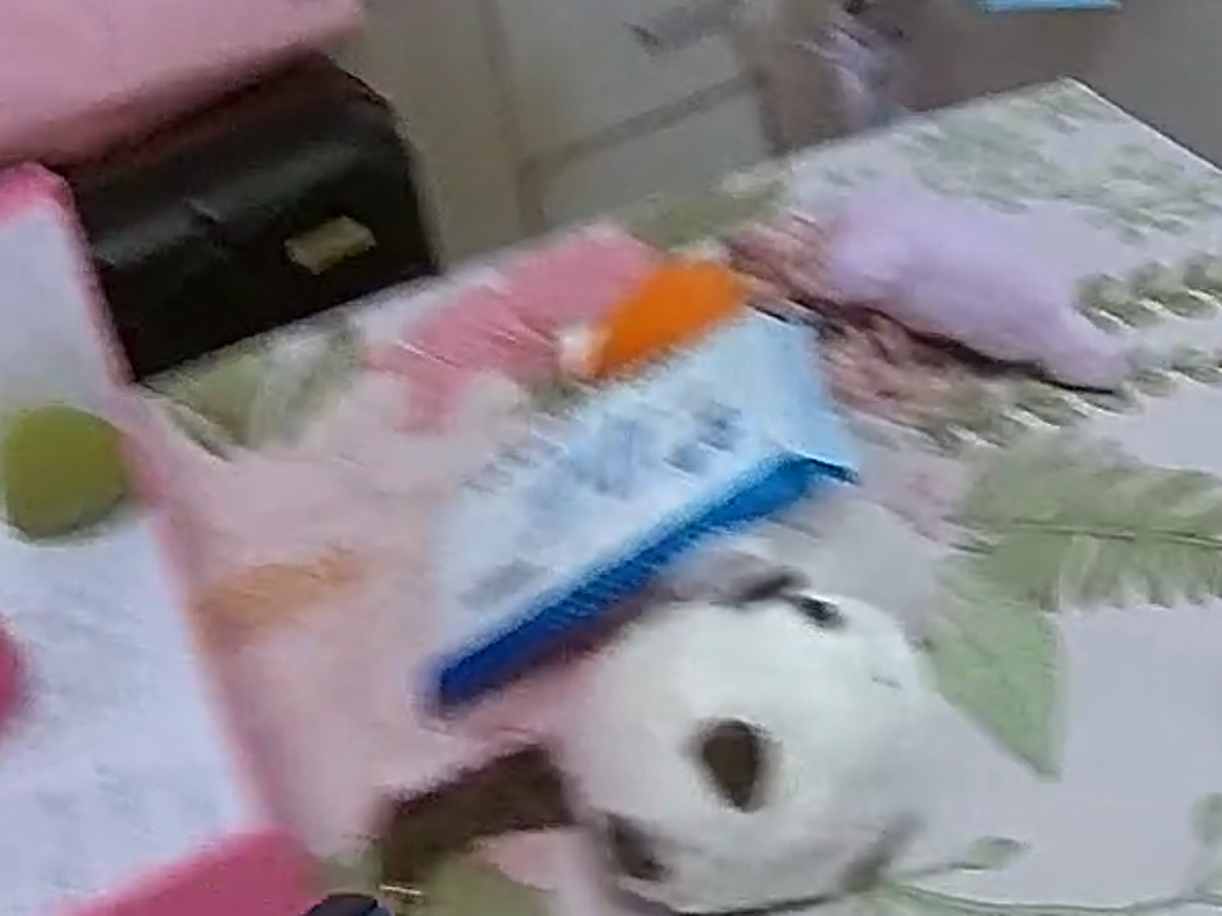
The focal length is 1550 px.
Input: Across the image, toward the purple plush @ <956, 271>, which way does the white panda plush @ <749, 739> need to go? Left or right?
Output: right
Input: Using the white panda plush @ <749, 739> as the anchor, which vertical direction in the image is the purple plush @ <956, 271>? Answer up or down.
Output: up
Input: Based on the image, is the white panda plush @ <749, 739> more than 0.04 meters across?
Output: yes
Input: Judging by depth from the camera, is the purple plush @ <956, 271> farther or closer than the white panda plush @ <749, 739>?
Output: farther
